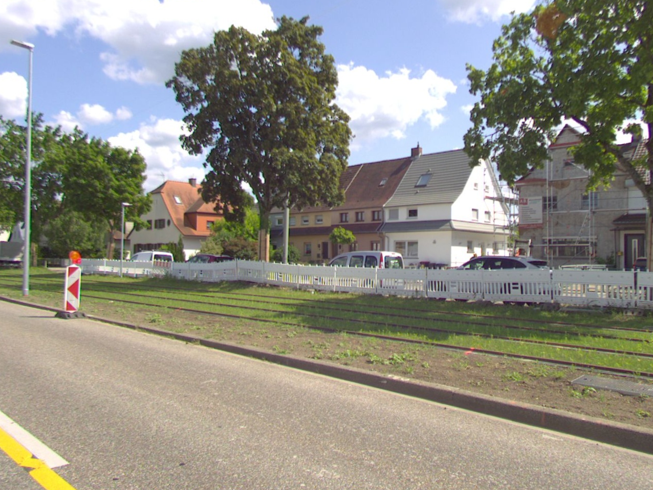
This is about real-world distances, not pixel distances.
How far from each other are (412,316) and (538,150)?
5988 mm

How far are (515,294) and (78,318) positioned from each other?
1150 centimetres

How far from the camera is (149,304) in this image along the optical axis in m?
16.0

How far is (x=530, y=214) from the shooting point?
31.8 meters

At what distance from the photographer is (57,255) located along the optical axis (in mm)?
69378

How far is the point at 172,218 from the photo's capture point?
58859 mm

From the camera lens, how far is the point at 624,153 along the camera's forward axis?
13915 millimetres

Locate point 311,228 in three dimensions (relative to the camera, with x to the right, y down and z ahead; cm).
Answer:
(-128, -158, 4841)

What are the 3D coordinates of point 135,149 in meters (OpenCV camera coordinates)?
(-13.76, -6.71, 38.23)

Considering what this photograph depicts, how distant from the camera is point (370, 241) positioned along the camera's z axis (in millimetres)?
43100

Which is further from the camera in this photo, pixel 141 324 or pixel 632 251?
pixel 632 251

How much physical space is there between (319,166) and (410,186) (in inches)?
887

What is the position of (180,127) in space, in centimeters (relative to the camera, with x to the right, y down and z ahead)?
(-713, -563, 2582)

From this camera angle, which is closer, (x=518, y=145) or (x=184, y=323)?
(x=184, y=323)

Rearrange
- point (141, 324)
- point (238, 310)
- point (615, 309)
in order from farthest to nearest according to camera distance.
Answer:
1. point (238, 310)
2. point (615, 309)
3. point (141, 324)

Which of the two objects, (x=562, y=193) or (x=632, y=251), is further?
(x=562, y=193)

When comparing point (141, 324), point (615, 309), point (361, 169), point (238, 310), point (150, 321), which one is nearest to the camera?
point (141, 324)

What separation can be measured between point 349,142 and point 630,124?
13069 millimetres

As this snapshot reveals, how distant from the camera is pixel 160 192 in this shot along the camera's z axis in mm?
60712

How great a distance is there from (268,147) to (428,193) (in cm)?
1942

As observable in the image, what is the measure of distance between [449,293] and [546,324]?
5266mm

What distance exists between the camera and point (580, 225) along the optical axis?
1207 inches

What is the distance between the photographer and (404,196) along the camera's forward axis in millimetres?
41869
